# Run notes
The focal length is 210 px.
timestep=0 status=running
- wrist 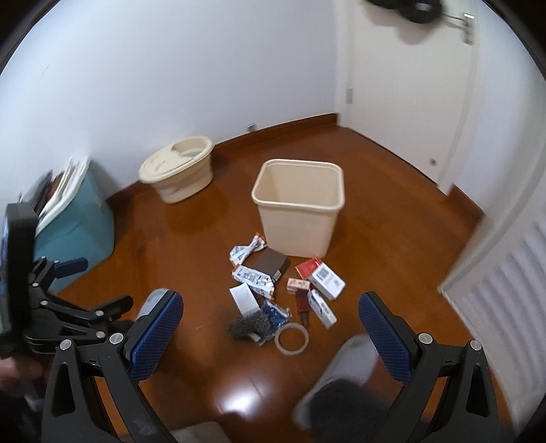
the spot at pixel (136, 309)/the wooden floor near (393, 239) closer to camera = The spot at pixel (136, 309)
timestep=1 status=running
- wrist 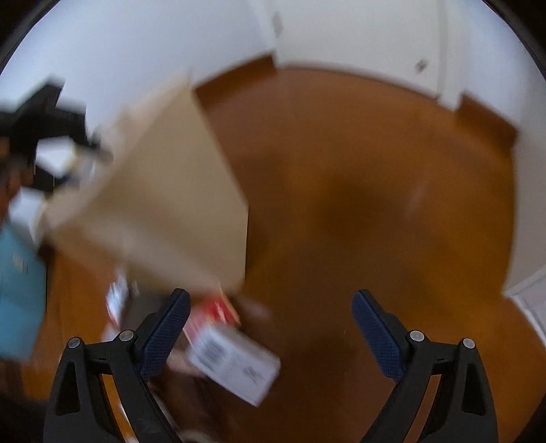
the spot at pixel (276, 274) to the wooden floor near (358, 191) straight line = 20.0 centimeters
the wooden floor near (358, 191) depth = 33.5 centimeters
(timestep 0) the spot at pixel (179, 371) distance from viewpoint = 45.2 centimeters
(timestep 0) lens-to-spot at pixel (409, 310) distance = 51.2 centimeters
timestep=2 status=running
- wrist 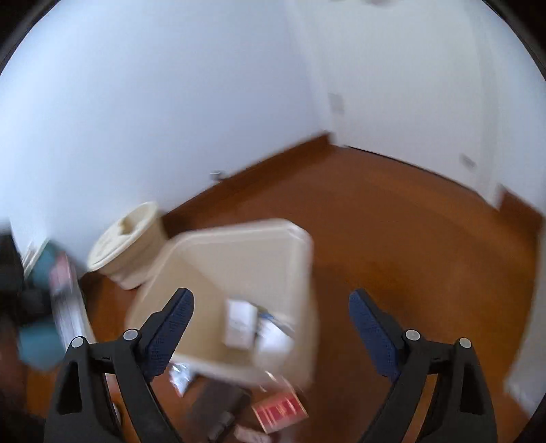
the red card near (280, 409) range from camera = 26.7 centimeters
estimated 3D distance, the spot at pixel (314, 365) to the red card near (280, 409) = 10.7 centimeters
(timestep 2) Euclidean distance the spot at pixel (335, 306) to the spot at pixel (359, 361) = 13.2 centimeters
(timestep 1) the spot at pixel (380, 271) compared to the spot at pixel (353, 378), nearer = The spot at pixel (353, 378)
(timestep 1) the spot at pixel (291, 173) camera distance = 39.0 centimeters
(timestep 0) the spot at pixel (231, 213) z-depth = 80.5 centimeters
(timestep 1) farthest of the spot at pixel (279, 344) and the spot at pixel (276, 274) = The spot at pixel (276, 274)
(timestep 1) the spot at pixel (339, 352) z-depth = 22.5 centimeters
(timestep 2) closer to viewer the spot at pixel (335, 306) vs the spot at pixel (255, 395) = The spot at pixel (255, 395)
